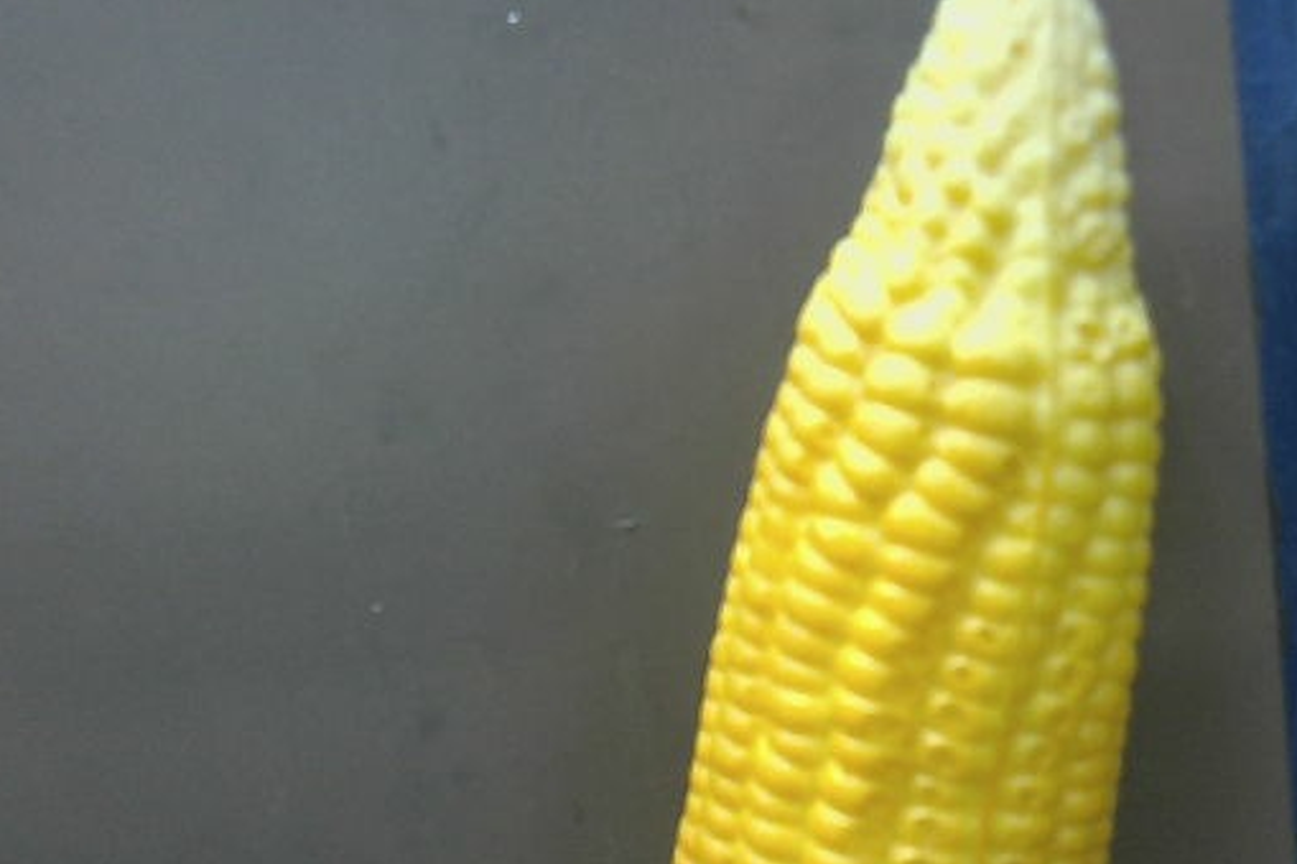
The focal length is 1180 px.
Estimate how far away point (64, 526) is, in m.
0.168
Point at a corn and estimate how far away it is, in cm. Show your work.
Pixel: (890, 855)
Edge pixels: (741, 530), (1142, 602)
Span in the image = √((1142 − 741)² + (602 − 530)²) = 407 px
True span ≈ 4.2 cm
Distance from the camera = focal length × true span / span in the image = 1180 × 4.2 / 407 = 12.2 cm
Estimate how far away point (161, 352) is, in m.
0.158
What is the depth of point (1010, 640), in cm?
11.1
